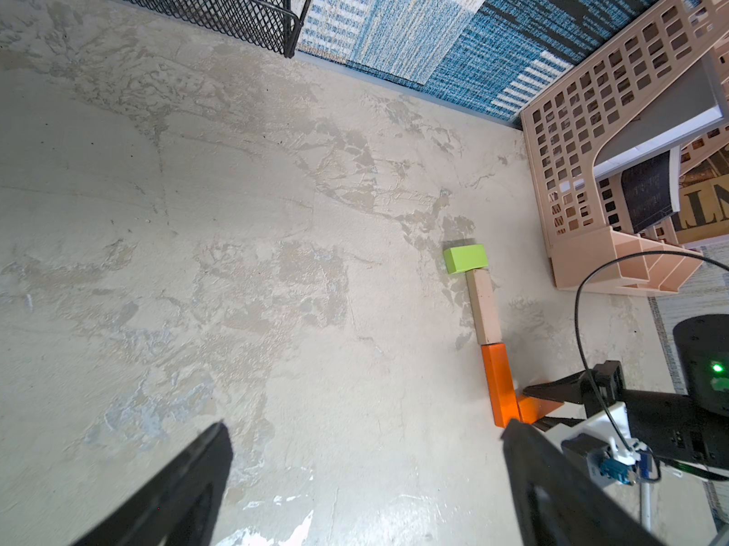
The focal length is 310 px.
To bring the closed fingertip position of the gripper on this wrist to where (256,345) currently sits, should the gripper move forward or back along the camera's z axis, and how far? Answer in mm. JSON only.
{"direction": "forward", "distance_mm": 176}

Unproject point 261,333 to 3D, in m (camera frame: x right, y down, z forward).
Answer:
(-0.090, 0.049, 0.276)

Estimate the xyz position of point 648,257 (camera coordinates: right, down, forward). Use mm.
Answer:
(466, -23, 476)

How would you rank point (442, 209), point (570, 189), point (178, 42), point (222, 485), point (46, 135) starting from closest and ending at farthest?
point (222, 485) < point (46, 135) < point (178, 42) < point (442, 209) < point (570, 189)

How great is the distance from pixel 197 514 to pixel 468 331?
0.341 meters

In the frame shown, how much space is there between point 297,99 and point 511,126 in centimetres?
39.4

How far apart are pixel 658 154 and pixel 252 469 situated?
1.949 ft

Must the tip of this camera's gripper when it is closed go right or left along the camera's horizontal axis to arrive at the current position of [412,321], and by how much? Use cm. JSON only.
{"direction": "right", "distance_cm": 5.0}

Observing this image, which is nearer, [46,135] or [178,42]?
[46,135]

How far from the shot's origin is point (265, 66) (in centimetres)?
34.0

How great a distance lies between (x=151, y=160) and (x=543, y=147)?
54.9 centimetres

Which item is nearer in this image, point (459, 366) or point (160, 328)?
point (160, 328)

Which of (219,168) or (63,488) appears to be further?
(219,168)

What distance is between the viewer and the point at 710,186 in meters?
0.497

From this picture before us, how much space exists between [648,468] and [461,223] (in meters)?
0.310

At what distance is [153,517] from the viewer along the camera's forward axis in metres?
0.066

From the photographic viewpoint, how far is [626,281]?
1.406ft

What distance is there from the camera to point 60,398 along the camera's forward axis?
215mm

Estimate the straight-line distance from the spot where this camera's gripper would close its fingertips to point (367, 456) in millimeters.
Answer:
224

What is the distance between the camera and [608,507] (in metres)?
0.062

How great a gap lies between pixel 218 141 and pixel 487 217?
1.155ft

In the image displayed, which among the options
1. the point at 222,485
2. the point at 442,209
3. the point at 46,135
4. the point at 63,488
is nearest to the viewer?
the point at 222,485

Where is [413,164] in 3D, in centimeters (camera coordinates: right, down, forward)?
(6.5, -13.6, 40.1)

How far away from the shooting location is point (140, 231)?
25.5cm

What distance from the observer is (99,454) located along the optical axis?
0.217 m

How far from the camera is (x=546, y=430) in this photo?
1.158 ft

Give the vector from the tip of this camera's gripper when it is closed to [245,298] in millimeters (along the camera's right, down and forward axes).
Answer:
(-109, -27, 181)
